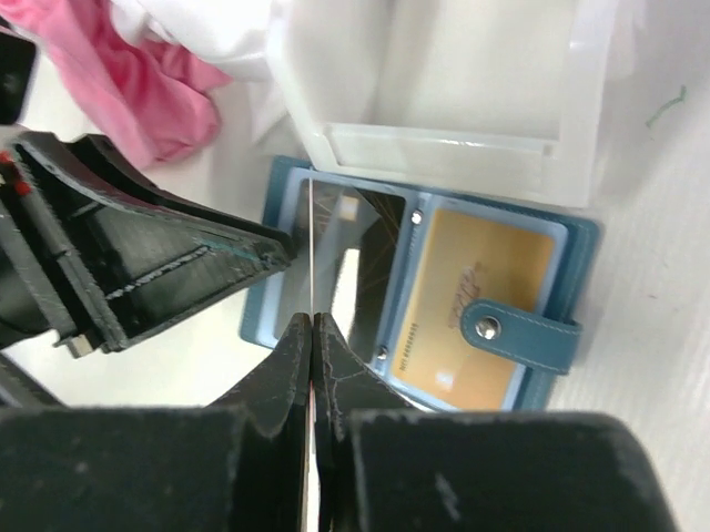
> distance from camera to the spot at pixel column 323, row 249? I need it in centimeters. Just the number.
24
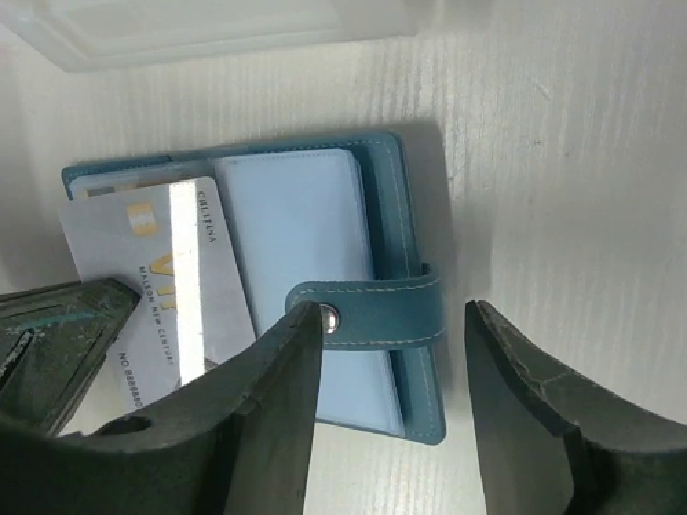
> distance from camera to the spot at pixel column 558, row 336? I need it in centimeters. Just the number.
18
